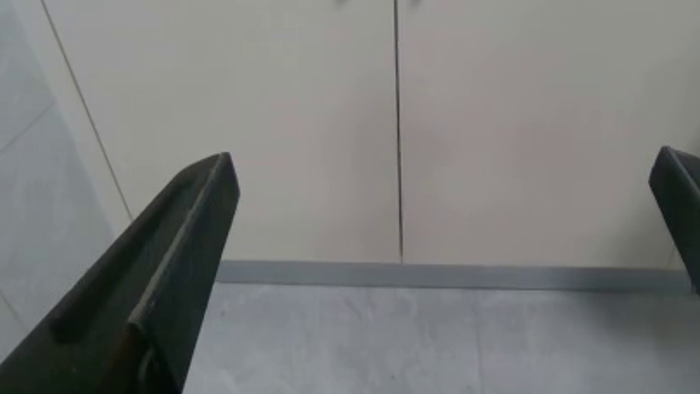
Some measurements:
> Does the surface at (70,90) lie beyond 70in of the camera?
nope
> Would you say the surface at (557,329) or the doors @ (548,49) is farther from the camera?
the surface at (557,329)
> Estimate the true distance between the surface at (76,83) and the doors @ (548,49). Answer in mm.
582mm
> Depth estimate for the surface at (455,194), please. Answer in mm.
777mm
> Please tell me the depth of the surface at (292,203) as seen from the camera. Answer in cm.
82.3cm
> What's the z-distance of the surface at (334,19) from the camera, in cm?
62.9cm
